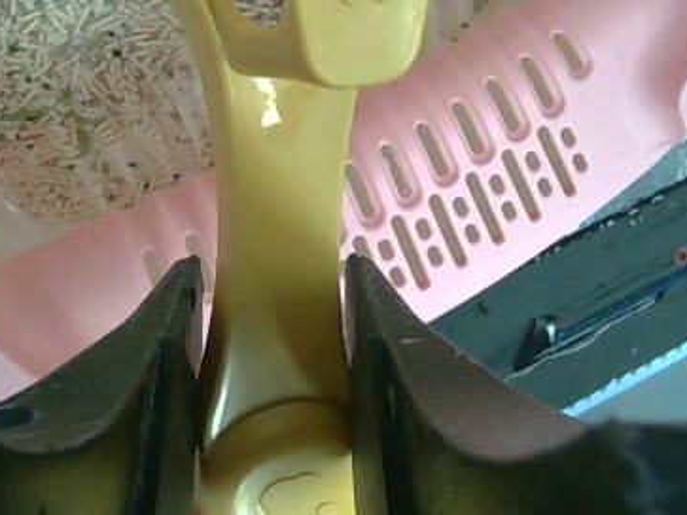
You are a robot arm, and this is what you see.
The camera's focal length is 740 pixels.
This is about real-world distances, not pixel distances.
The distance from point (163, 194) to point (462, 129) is 86 millimetres.
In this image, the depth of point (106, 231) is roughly 194 millimetres.
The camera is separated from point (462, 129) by 212 millimetres.
